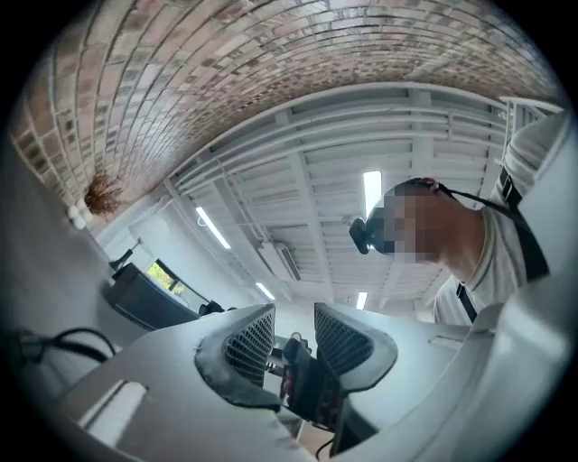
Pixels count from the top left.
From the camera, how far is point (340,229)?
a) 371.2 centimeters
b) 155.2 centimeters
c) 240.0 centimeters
c)
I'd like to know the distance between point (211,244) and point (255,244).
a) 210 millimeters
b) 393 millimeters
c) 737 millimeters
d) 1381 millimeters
d)
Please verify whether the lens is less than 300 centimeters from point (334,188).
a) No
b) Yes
b)
